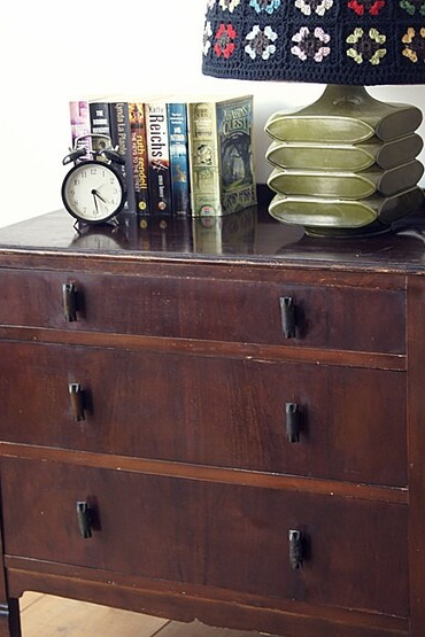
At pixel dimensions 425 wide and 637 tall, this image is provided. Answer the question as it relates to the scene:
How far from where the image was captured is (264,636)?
2284mm

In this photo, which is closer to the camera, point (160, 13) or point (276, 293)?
point (276, 293)

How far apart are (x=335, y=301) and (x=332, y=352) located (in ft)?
0.24

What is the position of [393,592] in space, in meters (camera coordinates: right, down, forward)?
(0.25, 0.38, 1.81)

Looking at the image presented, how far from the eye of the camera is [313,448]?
5.96 ft

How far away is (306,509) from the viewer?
1.84 m

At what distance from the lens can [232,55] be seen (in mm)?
1812

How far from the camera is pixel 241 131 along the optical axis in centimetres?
213

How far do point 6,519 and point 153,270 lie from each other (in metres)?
0.51

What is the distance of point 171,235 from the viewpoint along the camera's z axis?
77.6 inches

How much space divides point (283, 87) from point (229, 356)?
0.58 metres

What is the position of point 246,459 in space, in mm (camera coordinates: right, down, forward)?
(48, 201, 1865)

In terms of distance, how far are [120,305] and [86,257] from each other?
3.4 inches

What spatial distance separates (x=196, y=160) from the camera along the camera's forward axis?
81.4 inches

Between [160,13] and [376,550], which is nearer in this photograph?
[376,550]

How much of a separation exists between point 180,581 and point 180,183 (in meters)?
0.62

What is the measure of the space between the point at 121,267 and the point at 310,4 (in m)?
0.46

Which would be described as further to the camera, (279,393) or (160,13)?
(160,13)

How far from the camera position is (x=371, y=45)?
1726 mm

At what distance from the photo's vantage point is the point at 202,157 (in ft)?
6.77

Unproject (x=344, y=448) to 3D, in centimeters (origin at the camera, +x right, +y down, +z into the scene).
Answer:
(18, 18, 179)
